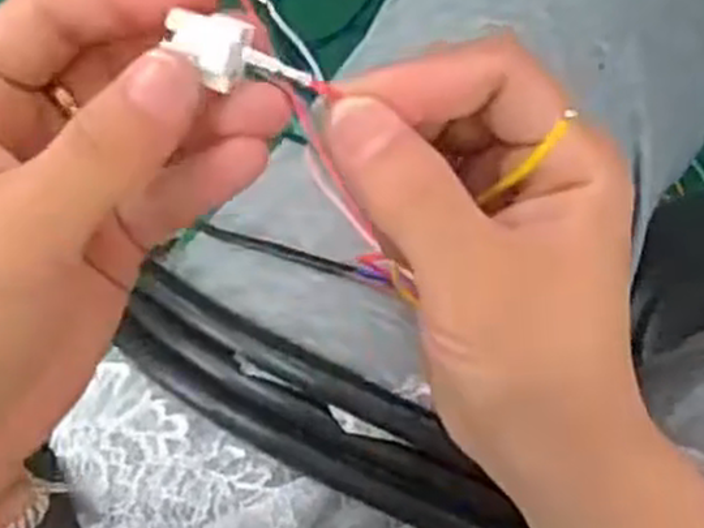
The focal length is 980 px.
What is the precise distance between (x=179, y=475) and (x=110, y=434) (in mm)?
43

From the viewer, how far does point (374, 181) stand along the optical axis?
21.8cm

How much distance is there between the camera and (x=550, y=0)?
1.174 feet

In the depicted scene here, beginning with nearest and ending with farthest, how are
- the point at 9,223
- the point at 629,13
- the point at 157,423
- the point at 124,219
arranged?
the point at 9,223 < the point at 124,219 < the point at 629,13 < the point at 157,423

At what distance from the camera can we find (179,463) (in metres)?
0.39

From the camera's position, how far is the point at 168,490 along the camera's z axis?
1.252 ft

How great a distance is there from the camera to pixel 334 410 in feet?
1.19

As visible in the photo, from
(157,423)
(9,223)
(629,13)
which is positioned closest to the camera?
(9,223)

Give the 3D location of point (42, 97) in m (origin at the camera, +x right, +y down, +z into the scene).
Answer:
(-0.075, -0.041, 0.238)

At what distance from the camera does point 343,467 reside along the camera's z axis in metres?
0.36

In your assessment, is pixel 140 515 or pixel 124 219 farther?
pixel 140 515

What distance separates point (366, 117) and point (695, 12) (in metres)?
0.22

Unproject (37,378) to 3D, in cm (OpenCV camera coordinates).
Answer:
(-7.5, 2.7, 23.4)

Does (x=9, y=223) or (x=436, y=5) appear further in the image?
(x=436, y=5)

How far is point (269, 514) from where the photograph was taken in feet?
1.17

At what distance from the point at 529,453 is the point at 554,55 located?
17.5cm

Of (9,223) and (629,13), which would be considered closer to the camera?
(9,223)

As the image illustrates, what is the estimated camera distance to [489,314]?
8.71 inches

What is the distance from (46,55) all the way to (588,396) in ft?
0.50

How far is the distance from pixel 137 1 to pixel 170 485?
0.22 m

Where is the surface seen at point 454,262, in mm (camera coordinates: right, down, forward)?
(23, 0, 219)

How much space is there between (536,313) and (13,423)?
125mm

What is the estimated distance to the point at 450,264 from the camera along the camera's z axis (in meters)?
0.22
